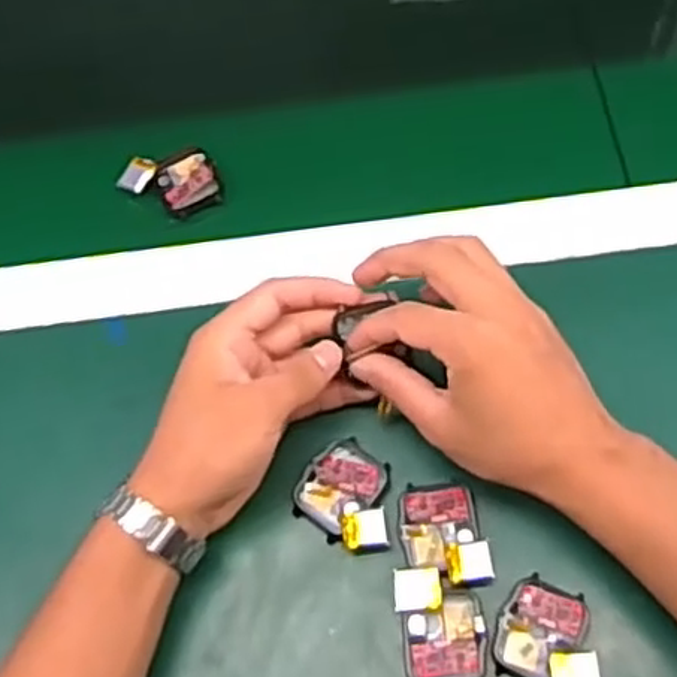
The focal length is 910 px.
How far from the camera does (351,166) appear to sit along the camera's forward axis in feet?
2.080

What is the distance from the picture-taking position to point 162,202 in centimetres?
55.9

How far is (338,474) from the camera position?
468 millimetres

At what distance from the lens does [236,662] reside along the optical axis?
17.44 inches

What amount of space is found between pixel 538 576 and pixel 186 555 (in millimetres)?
168

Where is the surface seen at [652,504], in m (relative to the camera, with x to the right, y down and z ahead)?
(0.134, 0.070, 0.388)

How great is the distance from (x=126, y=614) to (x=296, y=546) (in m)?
0.093

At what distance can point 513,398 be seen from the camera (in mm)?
401

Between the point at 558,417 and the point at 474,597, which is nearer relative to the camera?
the point at 558,417

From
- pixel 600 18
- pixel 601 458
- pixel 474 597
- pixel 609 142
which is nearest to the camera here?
pixel 601 458

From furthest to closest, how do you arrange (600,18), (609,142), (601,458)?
1. (600,18)
2. (609,142)
3. (601,458)

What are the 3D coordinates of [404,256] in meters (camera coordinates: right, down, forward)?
(0.032, -0.040, 0.436)

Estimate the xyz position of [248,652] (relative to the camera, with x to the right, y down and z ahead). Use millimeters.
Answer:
(-42, 149, 445)

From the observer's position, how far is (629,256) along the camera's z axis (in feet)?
1.643

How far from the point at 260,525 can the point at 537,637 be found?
0.477 ft

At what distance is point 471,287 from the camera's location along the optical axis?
0.416 m

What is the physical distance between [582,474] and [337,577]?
135 millimetres

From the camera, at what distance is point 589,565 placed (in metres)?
0.441

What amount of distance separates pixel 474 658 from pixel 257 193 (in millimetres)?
343

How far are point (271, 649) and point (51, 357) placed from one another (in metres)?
0.207

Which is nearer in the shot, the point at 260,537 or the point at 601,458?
the point at 601,458

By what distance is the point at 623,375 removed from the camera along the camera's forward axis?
49.7 cm

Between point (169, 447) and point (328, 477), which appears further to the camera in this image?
point (328, 477)
